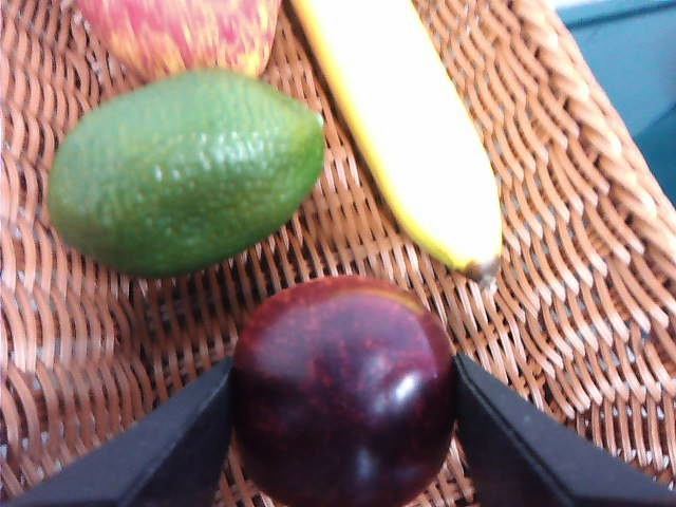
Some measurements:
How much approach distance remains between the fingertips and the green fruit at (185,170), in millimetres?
Looks like 28 millimetres.

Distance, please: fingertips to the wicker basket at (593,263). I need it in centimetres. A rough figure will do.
It measures 9 centimetres.

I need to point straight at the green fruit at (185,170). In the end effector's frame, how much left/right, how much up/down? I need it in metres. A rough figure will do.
You'd move 0.05 metres to the left and 0.05 metres up.

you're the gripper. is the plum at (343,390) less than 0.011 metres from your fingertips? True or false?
false

